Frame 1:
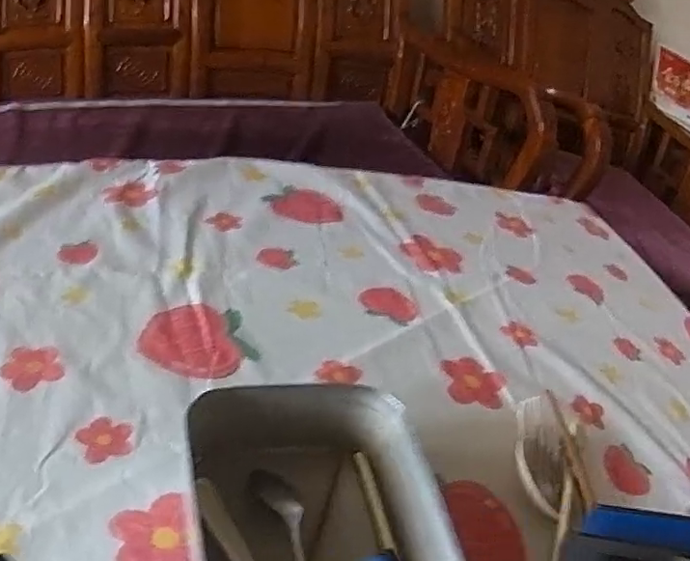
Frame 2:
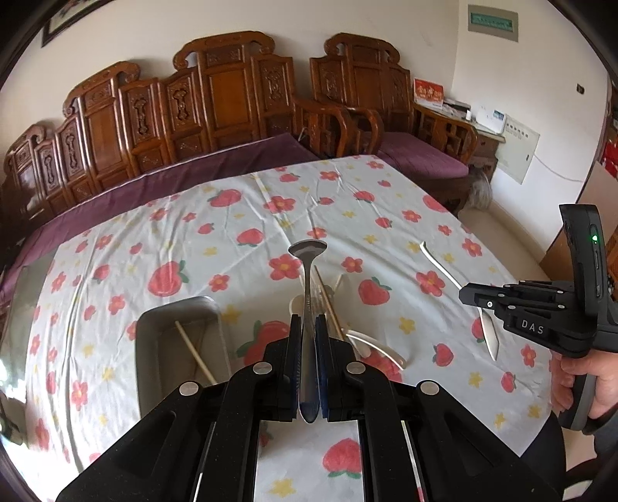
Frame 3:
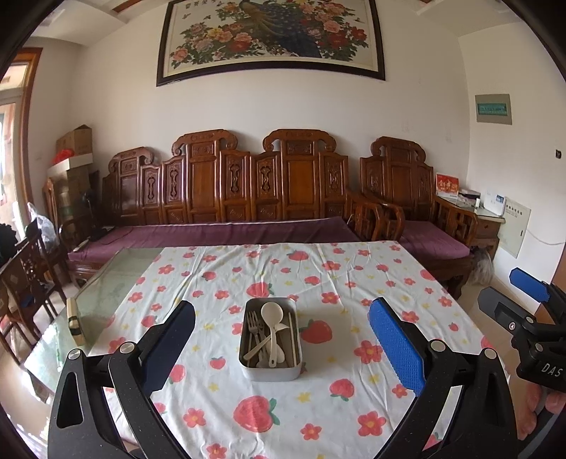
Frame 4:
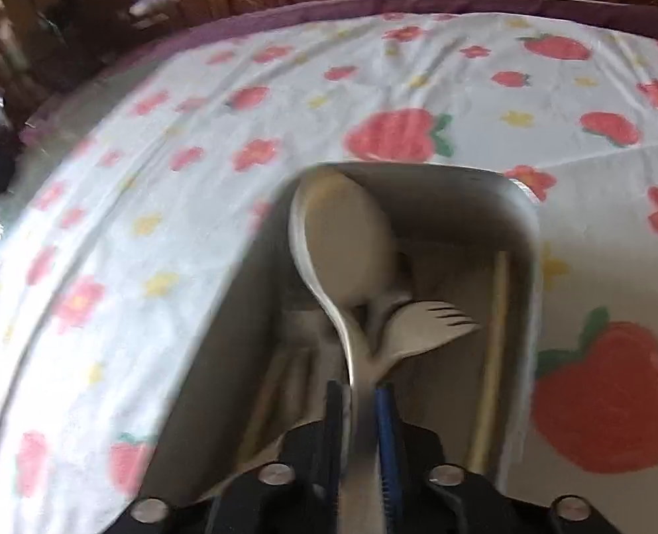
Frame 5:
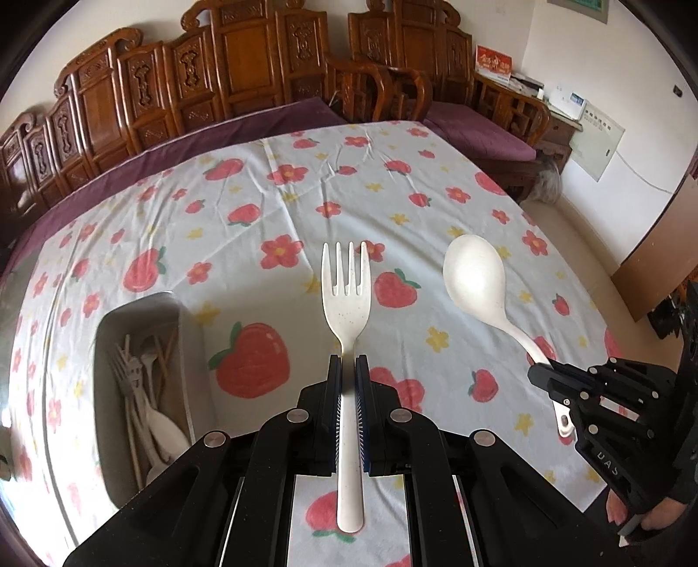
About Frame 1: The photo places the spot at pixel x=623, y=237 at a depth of 1.044 metres.
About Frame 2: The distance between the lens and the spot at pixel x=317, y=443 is 0.208 metres.
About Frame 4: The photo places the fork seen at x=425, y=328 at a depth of 0.170 metres.
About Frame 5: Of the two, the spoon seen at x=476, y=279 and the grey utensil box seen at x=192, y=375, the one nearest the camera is the spoon.
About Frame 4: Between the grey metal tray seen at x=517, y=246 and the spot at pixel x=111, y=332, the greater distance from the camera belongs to the spot at pixel x=111, y=332.
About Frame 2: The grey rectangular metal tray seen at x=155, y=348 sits 0.265 metres from the camera.
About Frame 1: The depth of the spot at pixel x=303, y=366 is 0.411 metres.
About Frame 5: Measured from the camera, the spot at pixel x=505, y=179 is 0.890 metres away.
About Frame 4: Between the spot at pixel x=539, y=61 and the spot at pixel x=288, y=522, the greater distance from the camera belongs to the spot at pixel x=539, y=61.
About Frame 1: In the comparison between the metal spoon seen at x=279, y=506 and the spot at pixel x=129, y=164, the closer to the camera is the metal spoon seen at x=279, y=506.
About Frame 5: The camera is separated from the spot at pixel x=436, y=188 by 0.408 metres.
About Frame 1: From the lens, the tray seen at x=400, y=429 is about 0.318 metres away.
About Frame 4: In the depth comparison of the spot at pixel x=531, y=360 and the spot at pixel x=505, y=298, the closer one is the spot at pixel x=531, y=360.
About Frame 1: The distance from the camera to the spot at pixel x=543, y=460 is 0.368 metres.
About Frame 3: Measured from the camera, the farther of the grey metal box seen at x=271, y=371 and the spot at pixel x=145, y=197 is the spot at pixel x=145, y=197.
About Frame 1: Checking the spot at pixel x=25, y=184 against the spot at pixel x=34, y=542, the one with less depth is the spot at pixel x=34, y=542.
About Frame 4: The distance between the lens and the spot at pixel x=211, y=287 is 0.243 metres.
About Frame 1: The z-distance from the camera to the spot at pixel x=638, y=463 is 0.422 metres.
